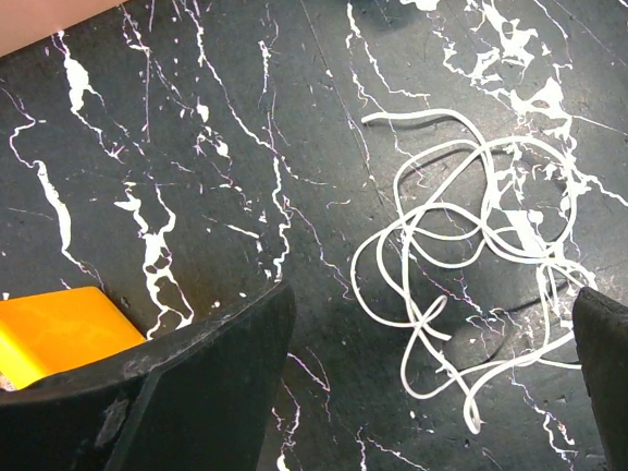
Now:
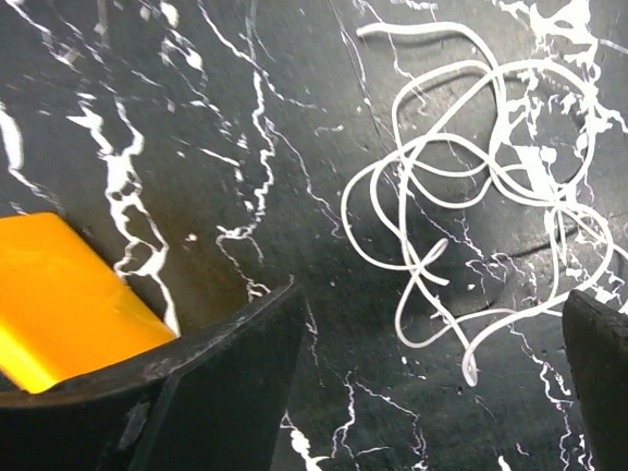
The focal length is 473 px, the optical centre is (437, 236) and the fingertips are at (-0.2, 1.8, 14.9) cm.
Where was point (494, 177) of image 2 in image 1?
[487, 239]
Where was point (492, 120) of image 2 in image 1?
[483, 188]
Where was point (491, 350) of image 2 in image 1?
[495, 402]
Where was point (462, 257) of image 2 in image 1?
[462, 314]
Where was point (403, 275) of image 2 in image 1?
[408, 331]
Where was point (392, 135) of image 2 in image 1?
[394, 206]
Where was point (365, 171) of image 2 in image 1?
[371, 239]
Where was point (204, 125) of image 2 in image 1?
[229, 204]
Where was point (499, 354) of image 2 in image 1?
[502, 406]
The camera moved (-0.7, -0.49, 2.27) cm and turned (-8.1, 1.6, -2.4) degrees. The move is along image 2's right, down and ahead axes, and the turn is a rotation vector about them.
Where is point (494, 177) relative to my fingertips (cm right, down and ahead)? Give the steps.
In image 1: (487, 239)
Lens distortion: small
Without the rotation = (487, 239) rotated by (8.1, -1.6, 2.4) degrees = (475, 174)
Parallax in x = 475 - 494 = -19 px
Pixels from centre = 475 - 437 = 38 px
Depth = (focal length * move right - pixels from centre * move ahead) / parallax = (473 * (-0.7) - 38 * 2.27) / (-19) = (-331.1 - 86.26) / (-19) = -417.36 / (-19) = 22.0 cm
Right of the camera = (x - centre x) * depth / focal length = (494 - 437) * 22.0 / 473 = 2.7 cm
Down from the camera = (y - centre y) * depth / focal length = (177 - 236) * 22.0 / 473 = -2.7 cm
Offset = (right, down, depth) - fingertips = (2.7, -2.7, 22.0) - (-0.2, 1.8, 14.9) = (2.9, -4.5, 7.1) cm
Between the fingers? no
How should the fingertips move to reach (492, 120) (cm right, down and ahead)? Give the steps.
In image 1: (483, 188)
Lens distortion: small
Without the rotation = (483, 188) rotated by (8.1, -1.6, 2.4) degrees = (474, 121)
Parallax in x = 474 - 492 = -18 px
Pixels from centre = 474 - 437 = 37 px
Depth = (focal length * move right - pixels from centre * move ahead) / parallax = (473 * (-0.7) - 37 * 2.27) / (-18) = (-331.1 - 83.99) / (-18) = -415.09 / (-18) = 23.1 cm
Right of the camera = (x - centre x) * depth / focal length = (492 - 437) * 23.1 / 473 = 2.7 cm
Down from the camera = (y - centre y) * depth / focal length = (120 - 236) * 23.1 / 473 = -5.7 cm
Offset = (right, down, depth) - fingertips = (2.7, -5.7, 23.1) - (-0.2, 1.8, 14.9) = (2.9, -7.5, 8.2) cm
Between the fingers? no
